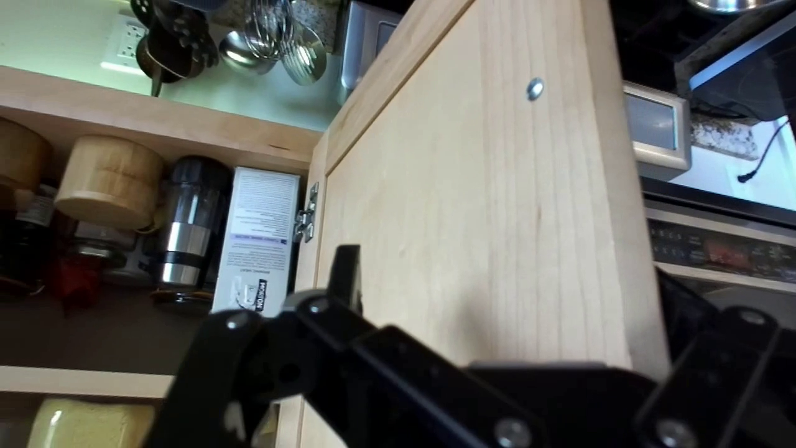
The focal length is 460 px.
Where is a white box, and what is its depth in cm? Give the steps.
Pixel: (261, 219)
Opposite edges: (224, 239), (291, 249)
Size in the image = sqrt((291 - 224)^2 + (249 - 239)^2) = 68 px
True size: about 7.1 cm
Distance from the camera = focal length * true size / size in the image = 460 * 7.1 / 68 = 48.0 cm
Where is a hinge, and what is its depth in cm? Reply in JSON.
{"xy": [305, 216], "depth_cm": 46.6}
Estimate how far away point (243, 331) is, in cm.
10.3
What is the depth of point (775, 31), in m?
0.95
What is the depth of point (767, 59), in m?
1.02
